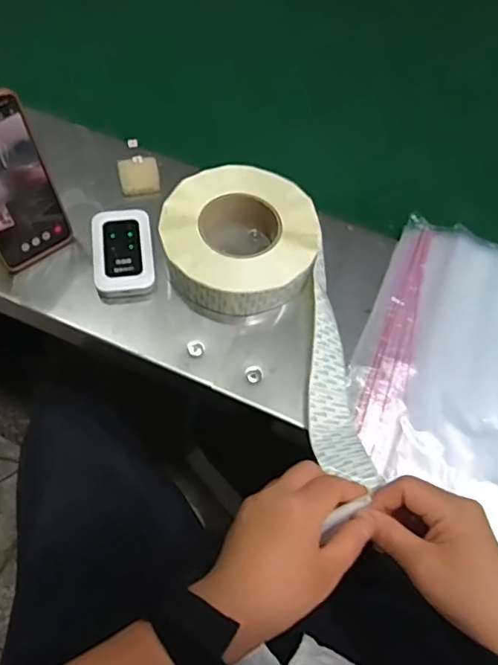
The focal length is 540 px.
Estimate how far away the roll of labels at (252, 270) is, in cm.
50.3
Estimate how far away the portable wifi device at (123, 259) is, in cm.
54.4
